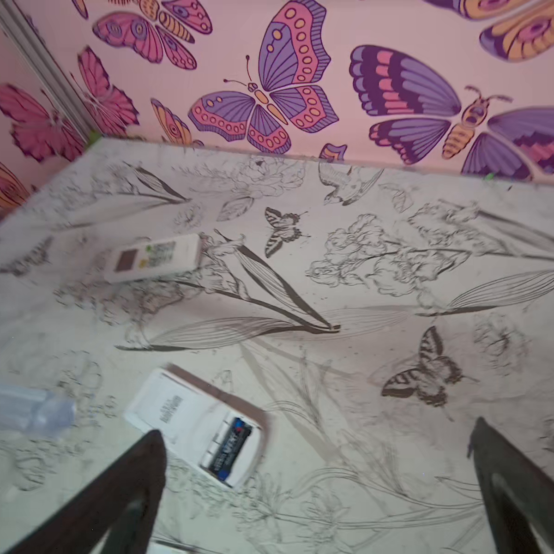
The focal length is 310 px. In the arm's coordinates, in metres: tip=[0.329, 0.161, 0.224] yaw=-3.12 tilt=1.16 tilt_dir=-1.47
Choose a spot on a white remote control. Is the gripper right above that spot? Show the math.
White remote control: at (152, 258)
Spot straight below the gripper: (360, 508)
Gap right in the image ≈ -0.261 m
Gap up in the image ≈ 0.268 m
Image right, in the arm's axes = (cos(yaw), sin(yaw)) = (cos(-3.12), sin(-3.12)) = (-1.000, -0.022)
Image up, in the arm's axes = (-sin(yaw), cos(yaw)) = (0.022, -1.000)
Move = gap right * image right + gap up * image up = -0.261 * (-1.000, -0.022) + 0.268 * (0.022, -1.000) = (0.267, -0.262) m
New position = tip + move = (0.329, 0.161) + (0.267, -0.262) = (0.596, -0.101) m
Distance to move = sqrt(0.267^2 + (-0.262)^2) = 0.374 m
Lined up (within 0.02 m)? 0.374 >= 0.02, so no
